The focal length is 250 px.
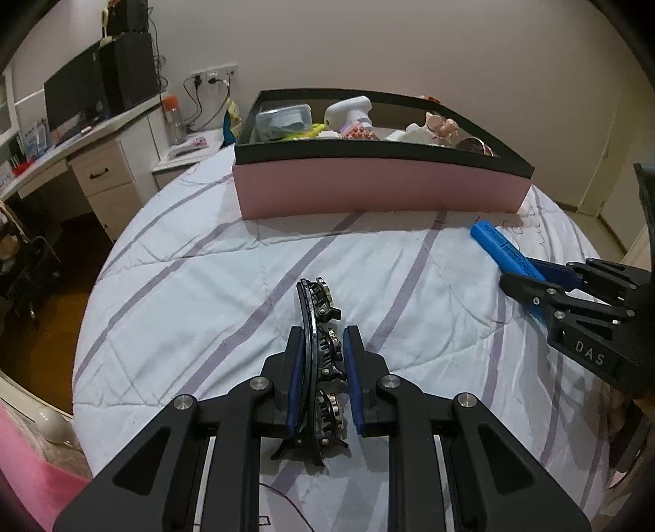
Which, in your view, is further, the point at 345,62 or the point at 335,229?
the point at 345,62

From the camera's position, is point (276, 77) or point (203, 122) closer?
point (276, 77)

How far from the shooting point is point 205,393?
96 mm

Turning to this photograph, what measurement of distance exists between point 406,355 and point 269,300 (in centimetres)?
7.6

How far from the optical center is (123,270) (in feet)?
0.457

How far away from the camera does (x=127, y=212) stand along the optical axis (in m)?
0.793

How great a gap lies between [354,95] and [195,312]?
0.350 meters

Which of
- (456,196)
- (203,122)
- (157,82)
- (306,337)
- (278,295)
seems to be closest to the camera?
(306,337)

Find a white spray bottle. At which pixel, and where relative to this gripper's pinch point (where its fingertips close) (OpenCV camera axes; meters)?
[350,111], offset (0.033, -0.213, 0.113)

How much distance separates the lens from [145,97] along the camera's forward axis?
27.58 inches

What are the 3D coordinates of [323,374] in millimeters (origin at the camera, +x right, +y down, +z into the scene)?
(1, 45, 103)

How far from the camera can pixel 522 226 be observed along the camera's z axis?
0.191m

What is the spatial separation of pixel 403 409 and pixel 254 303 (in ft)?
0.301

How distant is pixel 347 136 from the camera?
0.197m

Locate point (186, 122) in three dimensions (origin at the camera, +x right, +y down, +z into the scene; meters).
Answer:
(-0.694, -0.755, 0.996)

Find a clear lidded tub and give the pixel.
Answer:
(283,119)

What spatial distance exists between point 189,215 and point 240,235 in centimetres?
5.4

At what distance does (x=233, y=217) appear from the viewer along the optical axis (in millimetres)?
178

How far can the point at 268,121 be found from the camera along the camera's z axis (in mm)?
226
